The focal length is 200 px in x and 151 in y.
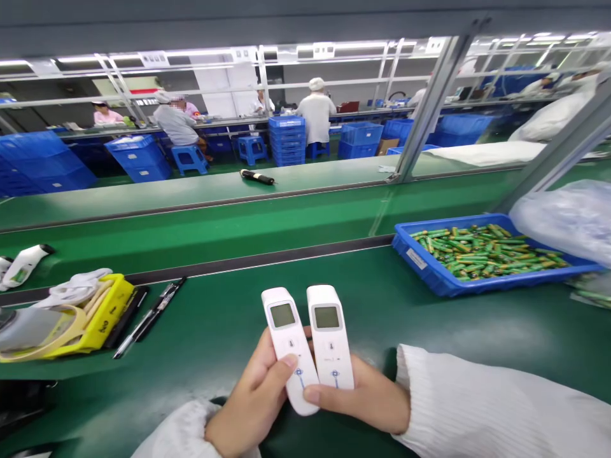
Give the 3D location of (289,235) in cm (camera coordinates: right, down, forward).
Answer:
(-4.6, 2.2, 53.8)

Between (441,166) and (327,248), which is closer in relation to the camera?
(327,248)

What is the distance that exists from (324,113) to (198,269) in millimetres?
3388

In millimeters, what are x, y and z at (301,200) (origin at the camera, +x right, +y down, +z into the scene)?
(-17, -133, 703)

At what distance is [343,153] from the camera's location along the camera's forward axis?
332.2cm

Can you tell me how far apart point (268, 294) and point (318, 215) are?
425mm

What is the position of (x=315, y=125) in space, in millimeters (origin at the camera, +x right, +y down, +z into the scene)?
(133, -1960, 2860)

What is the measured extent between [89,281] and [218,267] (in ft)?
0.68

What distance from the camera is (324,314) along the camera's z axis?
0.707ft

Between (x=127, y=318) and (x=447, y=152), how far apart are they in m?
1.45

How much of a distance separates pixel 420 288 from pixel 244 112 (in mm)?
4542

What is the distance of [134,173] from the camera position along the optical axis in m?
2.51

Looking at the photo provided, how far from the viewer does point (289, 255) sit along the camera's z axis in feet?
1.41

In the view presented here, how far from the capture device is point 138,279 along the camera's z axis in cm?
36.6

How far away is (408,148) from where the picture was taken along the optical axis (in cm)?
67.0

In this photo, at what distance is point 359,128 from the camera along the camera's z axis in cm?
285.5

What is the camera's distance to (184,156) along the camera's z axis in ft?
8.97

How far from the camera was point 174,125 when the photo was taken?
2.45m

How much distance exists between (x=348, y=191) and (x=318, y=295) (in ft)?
2.12

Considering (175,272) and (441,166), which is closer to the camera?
(175,272)
